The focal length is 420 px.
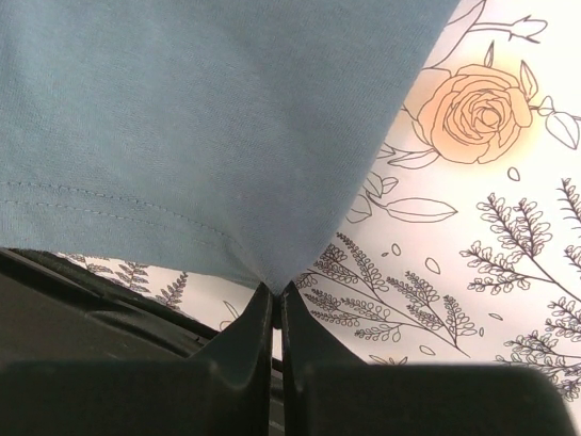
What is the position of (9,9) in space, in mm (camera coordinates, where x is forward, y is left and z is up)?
(119, 80, 60)

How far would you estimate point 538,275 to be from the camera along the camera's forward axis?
0.130m

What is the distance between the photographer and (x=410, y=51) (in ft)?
0.351

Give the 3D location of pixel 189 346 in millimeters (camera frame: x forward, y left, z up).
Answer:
(176, 43, -55)

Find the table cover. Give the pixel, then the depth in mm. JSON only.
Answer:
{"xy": [537, 296], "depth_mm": 134}

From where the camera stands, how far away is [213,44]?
0.376 ft

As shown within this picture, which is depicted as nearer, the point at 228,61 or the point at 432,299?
the point at 228,61

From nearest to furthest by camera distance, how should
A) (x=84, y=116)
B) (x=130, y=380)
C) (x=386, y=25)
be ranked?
(x=130, y=380), (x=386, y=25), (x=84, y=116)

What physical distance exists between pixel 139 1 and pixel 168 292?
10.1cm

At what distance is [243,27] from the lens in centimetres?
11.1

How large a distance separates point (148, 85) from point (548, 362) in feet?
0.524

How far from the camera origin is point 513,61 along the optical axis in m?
0.107

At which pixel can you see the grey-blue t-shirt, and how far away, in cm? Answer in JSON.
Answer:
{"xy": [154, 105], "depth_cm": 12.4}

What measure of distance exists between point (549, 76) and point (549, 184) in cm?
3.0

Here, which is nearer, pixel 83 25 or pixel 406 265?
pixel 83 25

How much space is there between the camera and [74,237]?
0.474ft

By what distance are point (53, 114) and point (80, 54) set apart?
0.022 metres

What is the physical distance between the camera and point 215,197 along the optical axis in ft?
0.436

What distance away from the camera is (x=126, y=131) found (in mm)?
129
